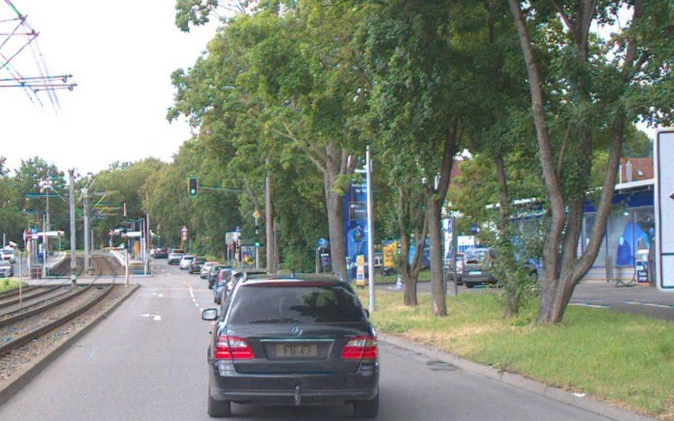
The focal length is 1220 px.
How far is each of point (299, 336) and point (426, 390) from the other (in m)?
4.57

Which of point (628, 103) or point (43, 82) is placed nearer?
point (628, 103)

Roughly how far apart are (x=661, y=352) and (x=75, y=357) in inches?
399

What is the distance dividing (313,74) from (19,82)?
771cm

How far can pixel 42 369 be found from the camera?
17.7 meters

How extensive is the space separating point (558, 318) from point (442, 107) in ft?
15.2

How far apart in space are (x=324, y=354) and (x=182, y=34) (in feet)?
119

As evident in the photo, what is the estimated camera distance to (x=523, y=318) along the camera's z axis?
23499mm

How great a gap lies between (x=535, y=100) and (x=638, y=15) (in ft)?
14.3

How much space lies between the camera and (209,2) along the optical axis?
45.2 m

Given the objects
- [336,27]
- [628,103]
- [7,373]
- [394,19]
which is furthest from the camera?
[336,27]

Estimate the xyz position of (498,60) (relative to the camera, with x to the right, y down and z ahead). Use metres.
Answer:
(3.02, -2.69, 23.65)

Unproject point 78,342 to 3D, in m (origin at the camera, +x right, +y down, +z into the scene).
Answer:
(-5.31, 2.58, 24.69)

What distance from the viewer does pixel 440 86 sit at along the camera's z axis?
23335 mm

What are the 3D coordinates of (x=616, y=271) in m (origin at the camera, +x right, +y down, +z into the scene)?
(12.54, 2.65, 56.60)

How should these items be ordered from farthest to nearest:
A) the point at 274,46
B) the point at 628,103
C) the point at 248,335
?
the point at 274,46 > the point at 628,103 > the point at 248,335

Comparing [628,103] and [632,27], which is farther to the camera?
[632,27]

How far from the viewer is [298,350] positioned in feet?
38.2

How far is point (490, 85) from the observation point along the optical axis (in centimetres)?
2389

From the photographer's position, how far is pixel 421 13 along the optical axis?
21682 millimetres

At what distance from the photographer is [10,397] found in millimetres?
13890

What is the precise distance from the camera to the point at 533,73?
21.4 meters

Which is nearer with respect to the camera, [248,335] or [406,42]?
[248,335]
